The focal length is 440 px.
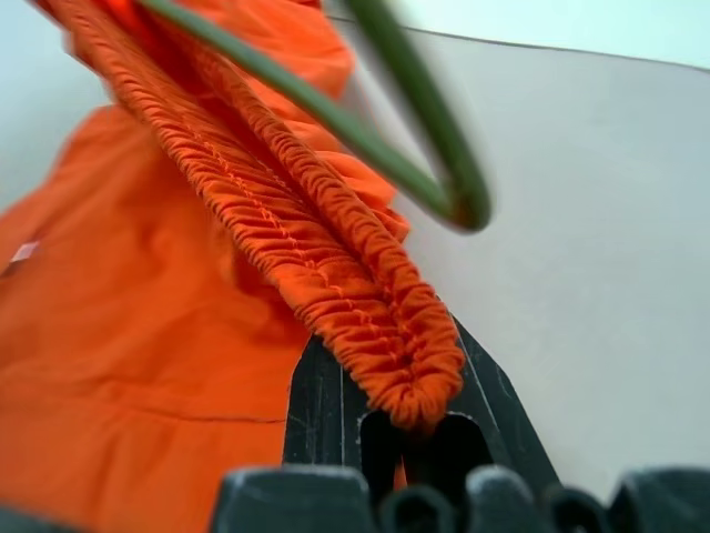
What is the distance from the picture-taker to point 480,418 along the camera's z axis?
59 mm

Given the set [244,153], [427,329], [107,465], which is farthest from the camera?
[107,465]

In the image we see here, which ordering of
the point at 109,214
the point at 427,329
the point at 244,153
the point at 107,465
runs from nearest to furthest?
the point at 427,329 < the point at 244,153 < the point at 107,465 < the point at 109,214

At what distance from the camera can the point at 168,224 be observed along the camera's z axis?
20.5 cm

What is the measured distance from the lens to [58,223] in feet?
0.694

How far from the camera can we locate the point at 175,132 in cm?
9.9

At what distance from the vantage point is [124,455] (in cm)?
14.6

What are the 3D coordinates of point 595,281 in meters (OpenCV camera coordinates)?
(0.112, 0.007, 0.198)

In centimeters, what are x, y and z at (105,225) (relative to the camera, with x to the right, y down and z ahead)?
(-11.6, -1.9, 20.7)

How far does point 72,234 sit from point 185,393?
4.19 inches

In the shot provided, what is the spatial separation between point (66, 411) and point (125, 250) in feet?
0.241

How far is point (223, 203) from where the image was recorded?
0.086 meters

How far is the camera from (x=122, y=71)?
113 millimetres

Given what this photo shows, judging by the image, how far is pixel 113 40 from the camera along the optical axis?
0.120 metres

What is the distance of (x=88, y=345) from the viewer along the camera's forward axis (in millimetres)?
177

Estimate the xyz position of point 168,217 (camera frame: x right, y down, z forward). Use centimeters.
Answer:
(-8.6, -2.3, 20.7)

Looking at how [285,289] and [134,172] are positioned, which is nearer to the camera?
[285,289]

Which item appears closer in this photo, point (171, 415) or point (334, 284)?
point (334, 284)

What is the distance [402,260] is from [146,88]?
0.082 m

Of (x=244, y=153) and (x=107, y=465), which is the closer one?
(x=244, y=153)

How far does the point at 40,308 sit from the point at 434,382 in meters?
0.197

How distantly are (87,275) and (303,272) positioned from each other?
165 millimetres
